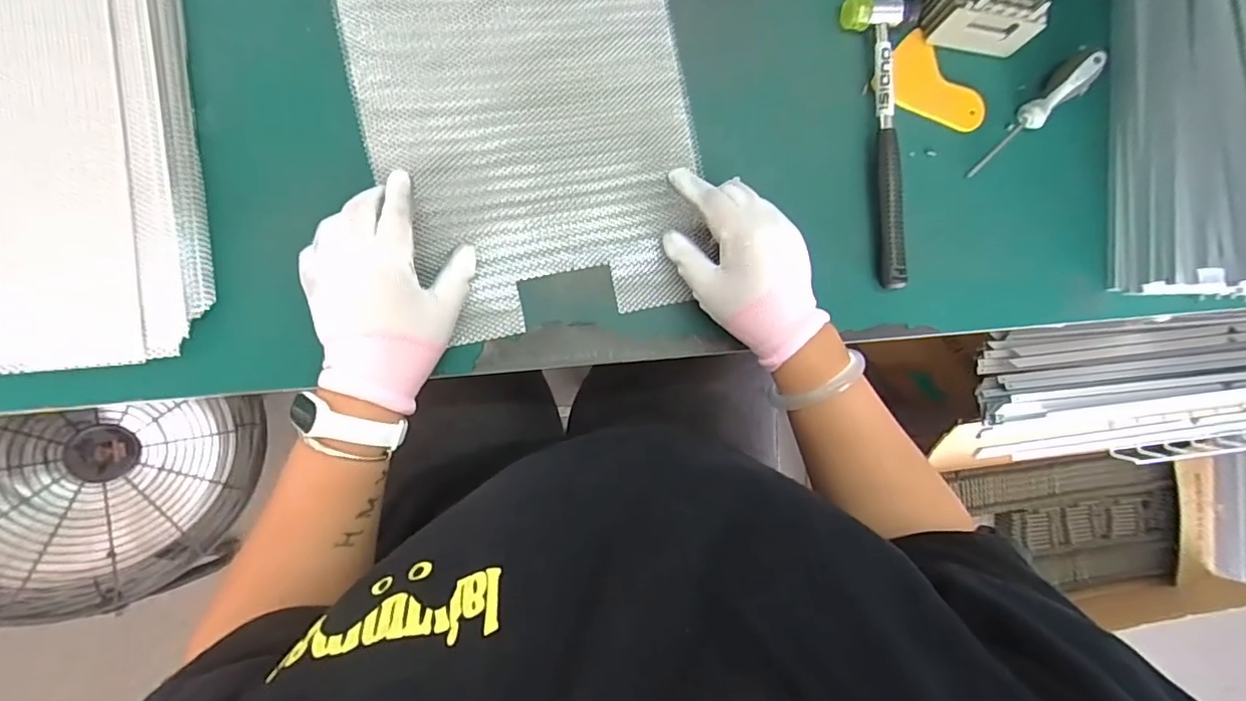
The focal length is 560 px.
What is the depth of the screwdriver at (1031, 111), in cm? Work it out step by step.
Edges: (971, 177), (1099, 49)
Physical size across the line of sight: about 16.2 cm
Size in pixels = sqrt((1099 - 971)^2 + (177 - 49)^2) = 181 px
Distance = focal length * physical size / size in pixels = 560 * 16.2 / 181 = 50.1 cm
